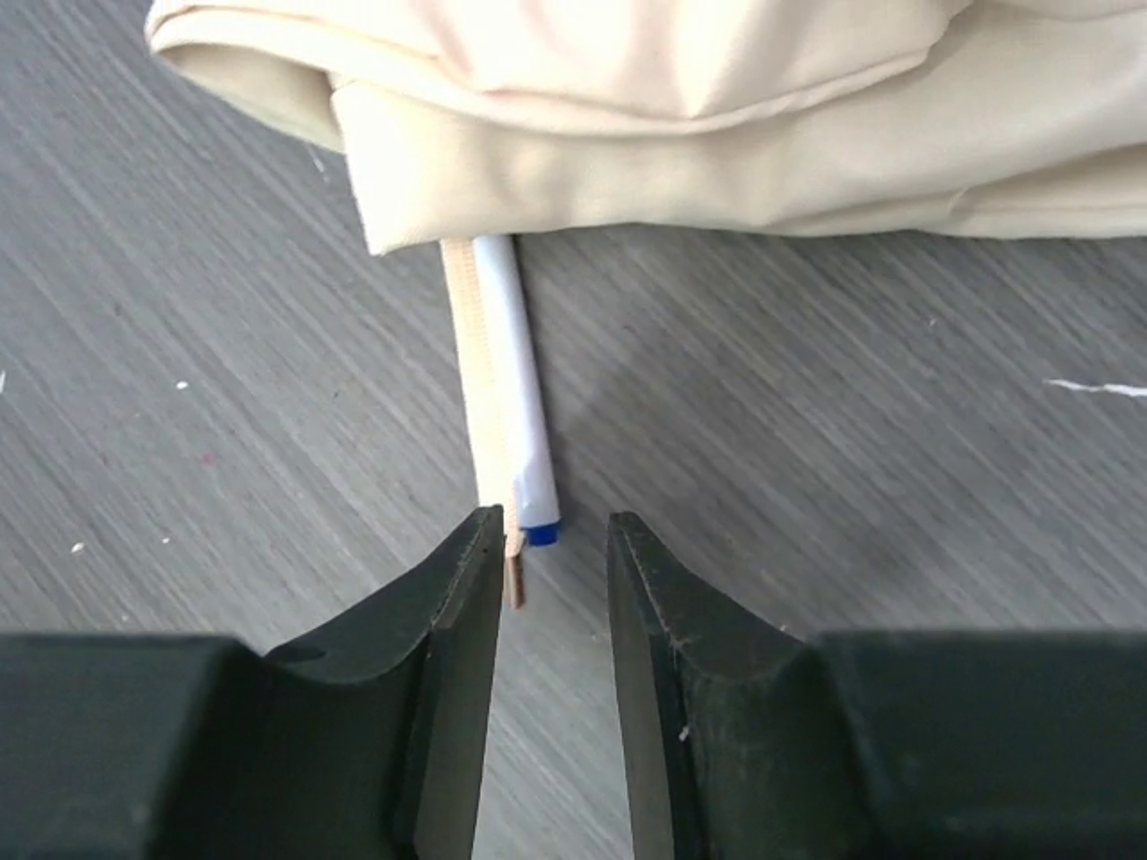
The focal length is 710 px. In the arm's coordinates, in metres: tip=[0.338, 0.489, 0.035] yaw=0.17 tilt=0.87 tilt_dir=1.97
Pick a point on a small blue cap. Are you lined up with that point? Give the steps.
Small blue cap: at (540, 536)
Going straight down, the gripper lands at: (573, 512)
Error right in the picture ≈ -0.006 m
Error up in the picture ≈ -0.006 m
Picture right, in the arm's axes = (cos(yaw), sin(yaw)) = (cos(0.17), sin(0.17)) = (0.986, 0.169)
Picture up, in the arm's axes = (-sin(yaw), cos(yaw)) = (-0.169, 0.986)
Move = error right * picture right + error up * picture up = -0.006 * (0.986, 0.169) + (-0.006) * (-0.169, 0.986) = (-0.005, -0.007) m
Target = tip + move = (0.338, 0.489) + (-0.005, -0.007) = (0.333, 0.482) m
Distance to move = sqrt((-0.005)^2 + (-0.007)^2) = 0.009 m
Lined up (within 0.02 m)? 0.009 < 0.02, so yes
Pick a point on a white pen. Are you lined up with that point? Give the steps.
White pen: at (508, 326)
Going straight down, the gripper lands at: (573, 512)
Error right in the picture ≈ -0.013 m
Error up in the picture ≈ 0.042 m
Picture right, in the arm's axes = (cos(yaw), sin(yaw)) = (cos(0.17), sin(0.17)) = (0.986, 0.169)
Picture up, in the arm's axes = (-sin(yaw), cos(yaw)) = (-0.169, 0.986)
Move = error right * picture right + error up * picture up = -0.013 * (0.986, 0.169) + 0.042 * (-0.169, 0.986) = (-0.020, 0.039) m
Target = tip + move = (0.338, 0.489) + (-0.020, 0.039) = (0.318, 0.528) m
Distance to move = sqrt((-0.020)^2 + 0.039^2) = 0.044 m
Lined up (within 0.02 m)? 0.044 >= 0.02, so no
